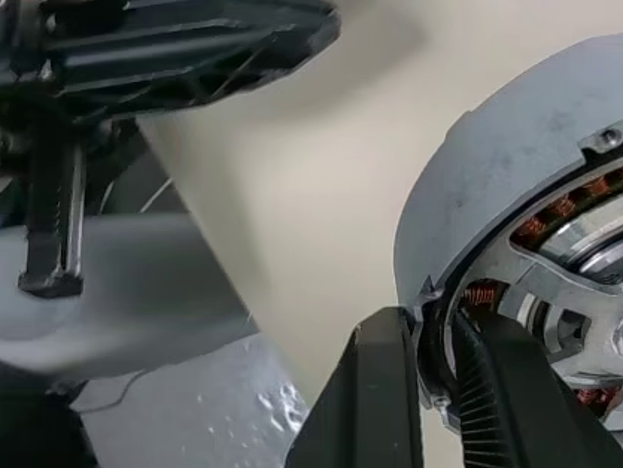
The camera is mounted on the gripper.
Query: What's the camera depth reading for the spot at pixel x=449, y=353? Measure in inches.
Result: 3.8
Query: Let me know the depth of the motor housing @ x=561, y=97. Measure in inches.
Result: 3.0
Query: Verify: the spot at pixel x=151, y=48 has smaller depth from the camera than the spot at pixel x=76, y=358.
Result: Yes.
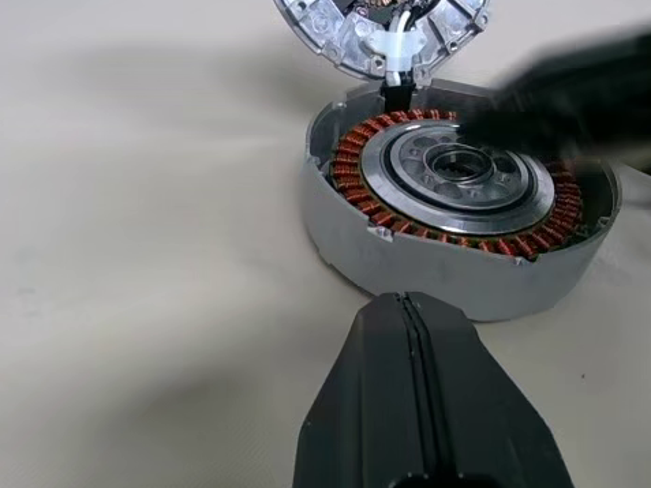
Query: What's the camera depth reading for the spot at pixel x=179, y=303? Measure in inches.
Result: 5.8
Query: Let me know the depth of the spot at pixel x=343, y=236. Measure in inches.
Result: 5.7
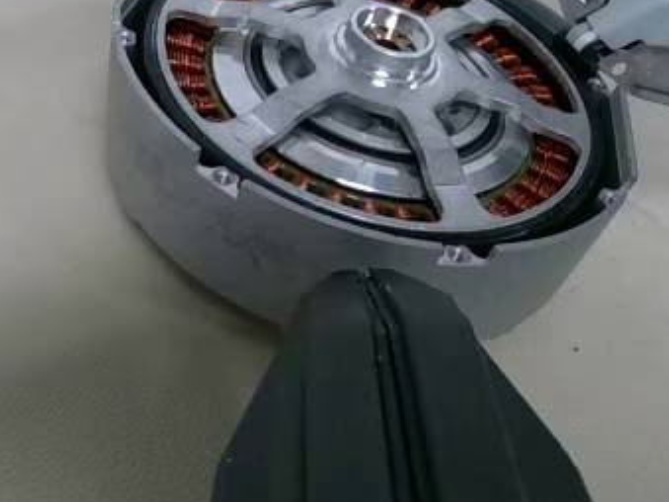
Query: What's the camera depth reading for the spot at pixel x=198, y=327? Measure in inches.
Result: 4.9
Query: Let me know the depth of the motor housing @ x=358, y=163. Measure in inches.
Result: 4.8
